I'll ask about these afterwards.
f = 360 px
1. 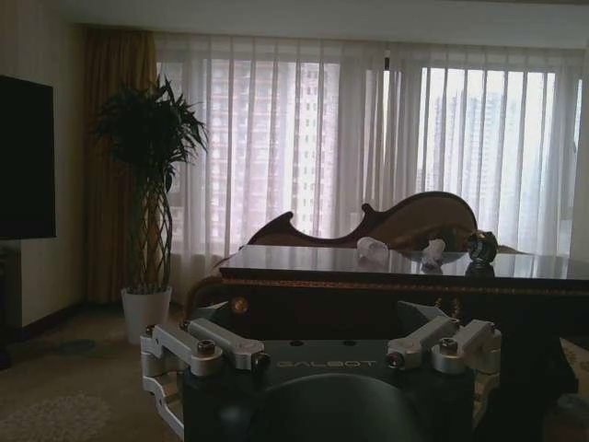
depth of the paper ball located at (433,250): 1.14 m
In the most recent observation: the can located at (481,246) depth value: 1.12 m
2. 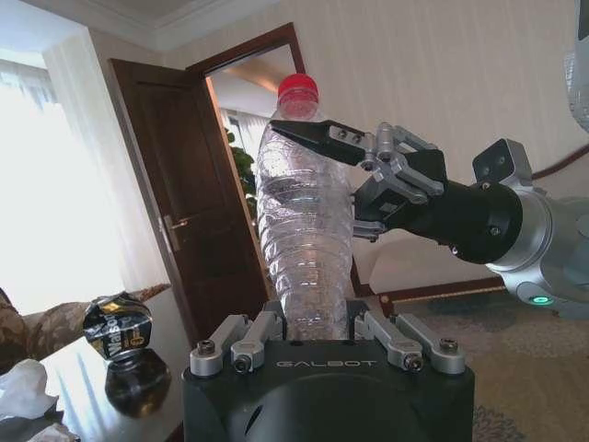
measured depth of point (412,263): 1.98 m
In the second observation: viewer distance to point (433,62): 2.29 m
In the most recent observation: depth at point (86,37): 2.20 m
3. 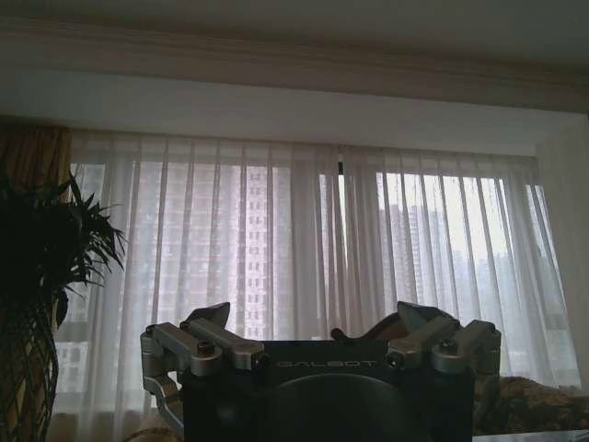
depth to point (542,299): 2.90 m
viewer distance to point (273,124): 2.44 m
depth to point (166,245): 2.51 m
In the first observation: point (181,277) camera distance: 3.23 m
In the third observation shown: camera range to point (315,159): 2.85 m
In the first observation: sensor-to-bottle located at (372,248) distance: 1.07 m
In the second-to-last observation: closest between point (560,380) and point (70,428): point (70,428)
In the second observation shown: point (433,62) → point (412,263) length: 1.30 m
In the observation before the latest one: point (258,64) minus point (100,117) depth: 0.43 m
